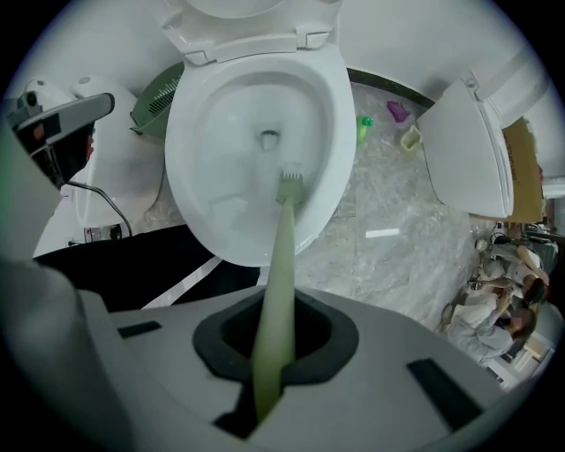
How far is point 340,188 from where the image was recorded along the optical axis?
182 millimetres

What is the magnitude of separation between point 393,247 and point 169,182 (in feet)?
2.925

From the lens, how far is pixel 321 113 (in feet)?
0.743

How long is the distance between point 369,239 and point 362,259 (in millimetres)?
101

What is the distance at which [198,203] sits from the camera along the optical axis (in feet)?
0.649

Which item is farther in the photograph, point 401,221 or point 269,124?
point 401,221

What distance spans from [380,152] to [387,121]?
0.755 feet

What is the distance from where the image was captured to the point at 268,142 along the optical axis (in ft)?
1.458

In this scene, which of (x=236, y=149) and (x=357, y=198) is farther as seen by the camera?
(x=357, y=198)

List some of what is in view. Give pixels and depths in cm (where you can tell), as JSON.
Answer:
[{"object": "toilet bowl", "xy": [185, 159], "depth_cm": 19.9}, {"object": "toilet brush", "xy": [283, 257]}]

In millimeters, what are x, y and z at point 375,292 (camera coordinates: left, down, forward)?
(-515, 386, 596)

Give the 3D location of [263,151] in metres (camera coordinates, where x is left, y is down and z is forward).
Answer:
(0.065, -0.253, 0.438)

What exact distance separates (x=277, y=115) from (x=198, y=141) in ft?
0.833

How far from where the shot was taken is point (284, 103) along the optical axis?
1.006ft

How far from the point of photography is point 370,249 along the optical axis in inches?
22.83

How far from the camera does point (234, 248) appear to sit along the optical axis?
0.649 feet

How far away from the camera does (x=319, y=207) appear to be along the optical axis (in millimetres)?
186

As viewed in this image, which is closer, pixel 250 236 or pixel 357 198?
pixel 250 236
